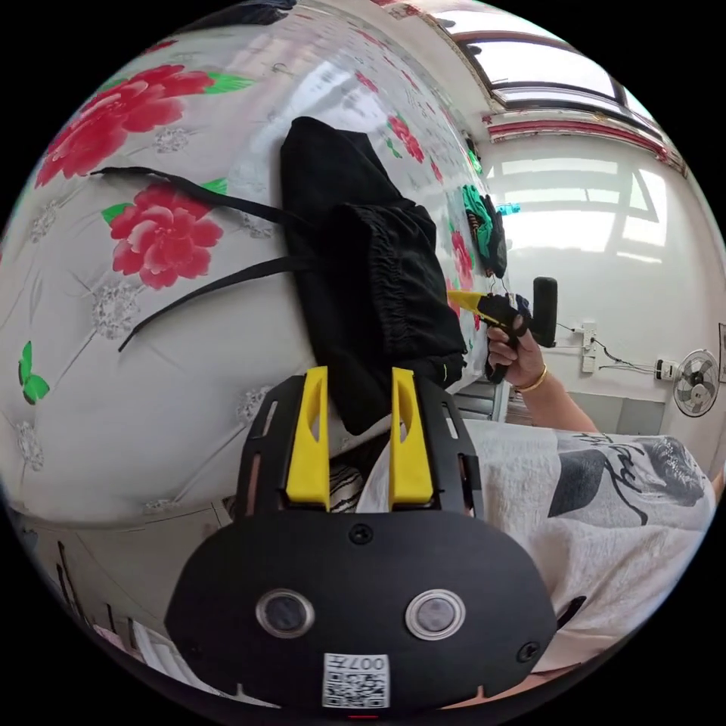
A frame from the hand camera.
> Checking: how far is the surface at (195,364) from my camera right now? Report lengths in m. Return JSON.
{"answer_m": 0.09}
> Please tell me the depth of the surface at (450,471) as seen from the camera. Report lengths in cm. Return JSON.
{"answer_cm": 7}
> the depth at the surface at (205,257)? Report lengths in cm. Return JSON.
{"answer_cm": 9}
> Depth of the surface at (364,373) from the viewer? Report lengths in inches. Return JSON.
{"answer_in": 7}
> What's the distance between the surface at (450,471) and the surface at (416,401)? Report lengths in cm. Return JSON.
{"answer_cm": 4}
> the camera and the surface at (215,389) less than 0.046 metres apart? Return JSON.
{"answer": false}
